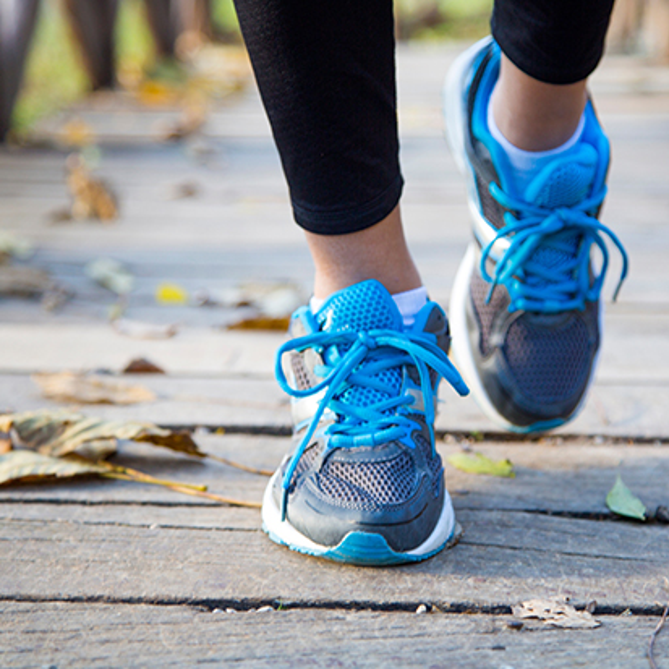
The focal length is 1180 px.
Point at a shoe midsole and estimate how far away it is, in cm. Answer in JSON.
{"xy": [321, 549], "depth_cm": 59.1}
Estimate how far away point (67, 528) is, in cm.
61.8
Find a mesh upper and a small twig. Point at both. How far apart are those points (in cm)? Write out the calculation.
Mesh upper: at (352, 468), depth ≈ 60.3 cm
Small twig: at (182, 490), depth ≈ 65.9 cm
Gap across the image ≈ 10.1 cm
Depth gap = 65.9 − 60.3 = 5.6 cm
Total distance = √(gap across the image² + depth gap²) = √(10.1² + 5.6²) = 11.5 cm
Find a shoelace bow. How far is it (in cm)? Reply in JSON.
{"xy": [352, 374], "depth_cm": 61.6}
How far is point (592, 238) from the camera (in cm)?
73.6
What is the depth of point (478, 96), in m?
0.752
